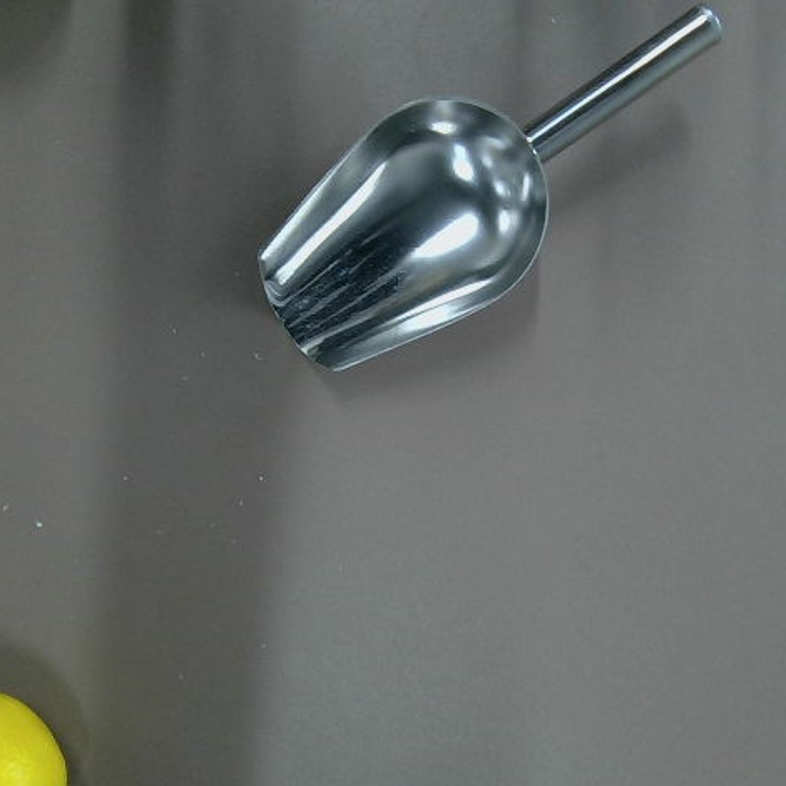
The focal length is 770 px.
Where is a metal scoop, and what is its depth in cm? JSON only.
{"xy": [423, 224], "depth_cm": 36.3}
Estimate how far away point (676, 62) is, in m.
0.336
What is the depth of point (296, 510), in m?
0.397
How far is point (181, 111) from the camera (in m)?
0.391
